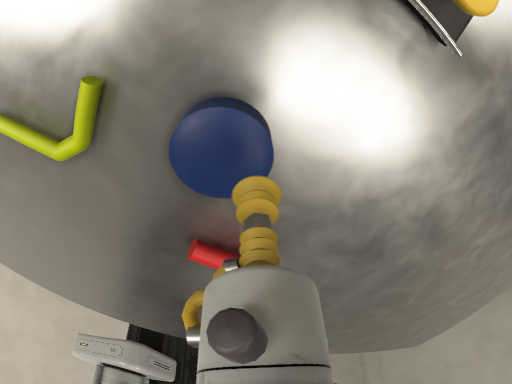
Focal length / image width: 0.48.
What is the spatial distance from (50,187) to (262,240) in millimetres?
231

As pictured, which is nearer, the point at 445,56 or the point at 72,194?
the point at 445,56

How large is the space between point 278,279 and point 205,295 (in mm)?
25

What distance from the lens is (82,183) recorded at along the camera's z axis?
18.7cm

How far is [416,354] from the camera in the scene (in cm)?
257.0

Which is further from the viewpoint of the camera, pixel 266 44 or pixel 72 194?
pixel 72 194

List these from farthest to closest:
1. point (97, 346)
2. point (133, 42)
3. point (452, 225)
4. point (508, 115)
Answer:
point (97, 346)
point (452, 225)
point (508, 115)
point (133, 42)

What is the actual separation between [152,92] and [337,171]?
14.8cm

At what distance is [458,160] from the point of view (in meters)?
0.181

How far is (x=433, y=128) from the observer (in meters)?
0.162

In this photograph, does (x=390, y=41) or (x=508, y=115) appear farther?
(x=508, y=115)

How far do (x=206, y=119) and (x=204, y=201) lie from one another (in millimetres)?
87

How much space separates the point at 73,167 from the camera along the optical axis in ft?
0.578

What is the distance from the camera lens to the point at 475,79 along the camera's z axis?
130 mm

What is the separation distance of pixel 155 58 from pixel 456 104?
22.7 centimetres

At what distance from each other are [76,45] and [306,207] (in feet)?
0.726

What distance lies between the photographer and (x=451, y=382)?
6.032 ft

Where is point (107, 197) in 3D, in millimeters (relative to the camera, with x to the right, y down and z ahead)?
(-136, 5, 198)

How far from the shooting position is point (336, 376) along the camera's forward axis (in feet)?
9.643

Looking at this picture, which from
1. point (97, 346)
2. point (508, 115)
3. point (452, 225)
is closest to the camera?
point (508, 115)

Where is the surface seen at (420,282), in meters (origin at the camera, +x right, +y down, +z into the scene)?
(0.274, 0.151, 0.330)

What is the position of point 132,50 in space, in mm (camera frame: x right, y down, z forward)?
(-78, -89, 124)

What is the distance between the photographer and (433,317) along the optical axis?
1.618 feet
